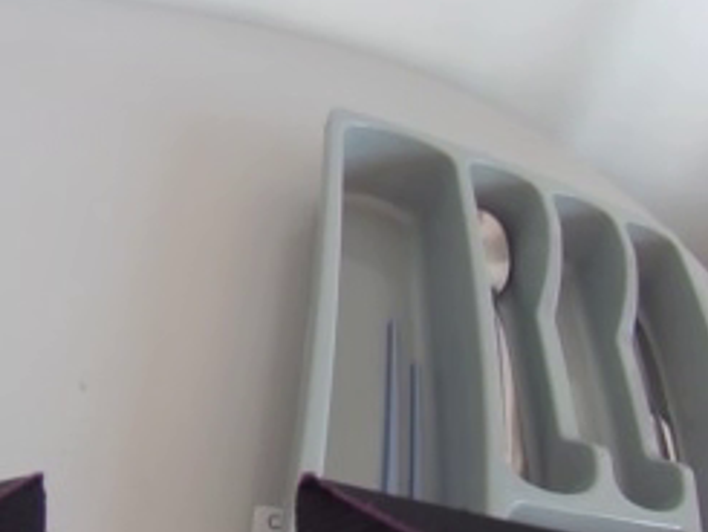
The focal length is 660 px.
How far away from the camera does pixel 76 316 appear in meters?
0.303

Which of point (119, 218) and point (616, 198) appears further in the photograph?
point (616, 198)

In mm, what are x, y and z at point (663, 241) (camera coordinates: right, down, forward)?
(238, -22, 461)

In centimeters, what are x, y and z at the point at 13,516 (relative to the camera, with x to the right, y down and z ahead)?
(-5.1, 3.9, 8.6)

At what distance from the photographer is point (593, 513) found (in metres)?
0.272

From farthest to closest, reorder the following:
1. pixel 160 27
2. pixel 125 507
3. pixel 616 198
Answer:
pixel 616 198, pixel 160 27, pixel 125 507

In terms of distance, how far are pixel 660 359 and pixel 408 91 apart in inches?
12.77

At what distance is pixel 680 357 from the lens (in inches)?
16.53

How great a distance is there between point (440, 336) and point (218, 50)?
0.334m

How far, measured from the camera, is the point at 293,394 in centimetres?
31.5

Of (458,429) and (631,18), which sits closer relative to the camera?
(458,429)

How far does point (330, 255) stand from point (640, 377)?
220mm

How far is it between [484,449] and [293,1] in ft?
1.595

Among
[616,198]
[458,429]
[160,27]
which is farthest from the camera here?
[616,198]

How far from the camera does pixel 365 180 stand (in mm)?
432

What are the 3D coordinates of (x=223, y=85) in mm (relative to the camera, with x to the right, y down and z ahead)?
(-98, -144, 502)

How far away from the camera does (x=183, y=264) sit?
1.152ft

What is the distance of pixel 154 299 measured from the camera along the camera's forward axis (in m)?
0.328

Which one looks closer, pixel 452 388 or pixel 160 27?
pixel 452 388

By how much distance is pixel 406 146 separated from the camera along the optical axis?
416 millimetres

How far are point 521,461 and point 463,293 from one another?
3.71 inches

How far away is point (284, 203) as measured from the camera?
0.419 metres

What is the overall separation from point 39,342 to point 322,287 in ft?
0.449
